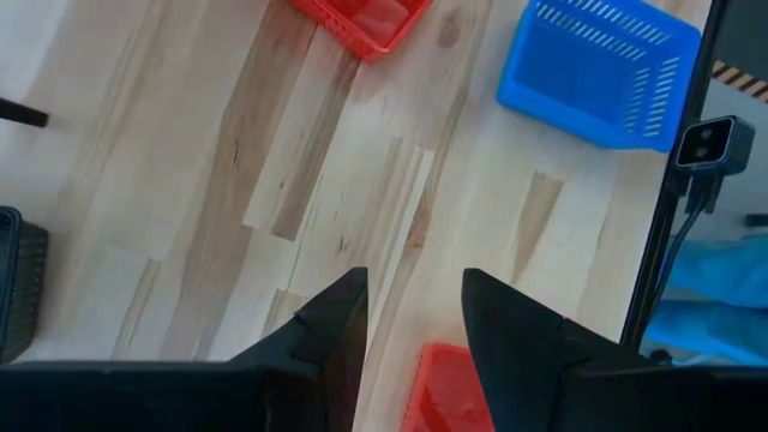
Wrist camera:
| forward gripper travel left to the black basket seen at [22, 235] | 0.130 metres |
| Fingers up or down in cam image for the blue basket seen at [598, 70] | up |
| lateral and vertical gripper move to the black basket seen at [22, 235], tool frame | 0.244 metres left and 0.038 metres down |
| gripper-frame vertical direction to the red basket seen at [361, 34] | up |
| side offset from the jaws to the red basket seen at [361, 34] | 0.030 metres left |
